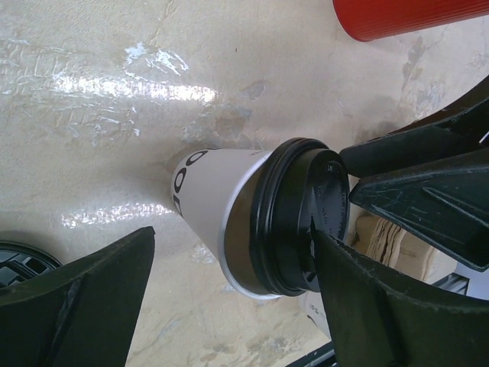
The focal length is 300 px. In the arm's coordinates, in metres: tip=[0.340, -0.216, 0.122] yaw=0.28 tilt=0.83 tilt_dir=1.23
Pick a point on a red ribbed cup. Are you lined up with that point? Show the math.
Red ribbed cup: pixel (367, 19)
Going straight down, the gripper lands at: (232, 235)
Gap right in the picture ≈ 0.193 m
Gap up in the picture ≈ 0.155 m
Picture right, in the arm's axes = (cos(yaw), sin(yaw)) = (cos(0.28), sin(0.28)) = (0.961, 0.276)
Picture up, in the arm's axes = (-sin(yaw), cos(yaw)) = (-0.276, 0.961)
Move = gap right × picture right + gap up × picture up = 0.193 × (0.961, 0.276) + 0.155 × (-0.276, 0.961) = (0.143, 0.202) m
Target = tip + move = (0.340, -0.216) + (0.143, 0.202) = (0.483, -0.014) m
Distance to move = √(0.143² + 0.202²) = 0.247 m
Lined up (within 0.02 m)? 0.247 ≥ 0.02, so no
